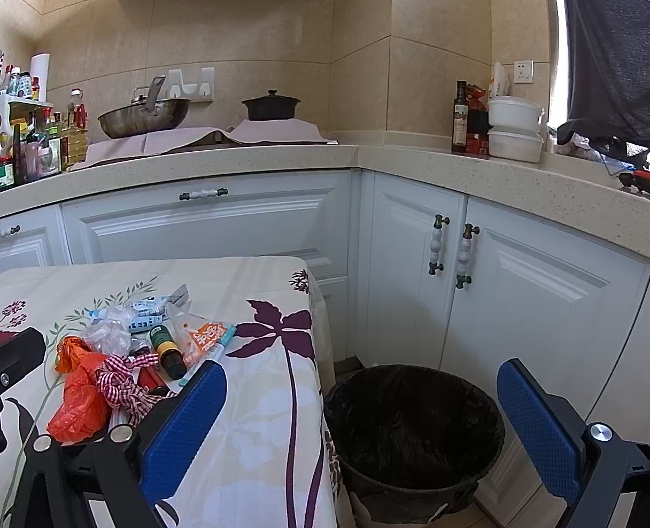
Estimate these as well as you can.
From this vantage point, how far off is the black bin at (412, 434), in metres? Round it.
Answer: 0.52 m.
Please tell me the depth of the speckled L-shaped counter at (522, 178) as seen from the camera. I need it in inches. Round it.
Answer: 15 in.
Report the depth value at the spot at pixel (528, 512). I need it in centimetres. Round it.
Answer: 41 cm.
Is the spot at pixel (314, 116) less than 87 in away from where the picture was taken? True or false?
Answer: True.
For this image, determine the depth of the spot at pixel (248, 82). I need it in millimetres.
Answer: 1158 mm.
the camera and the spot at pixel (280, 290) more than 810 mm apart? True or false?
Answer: False.
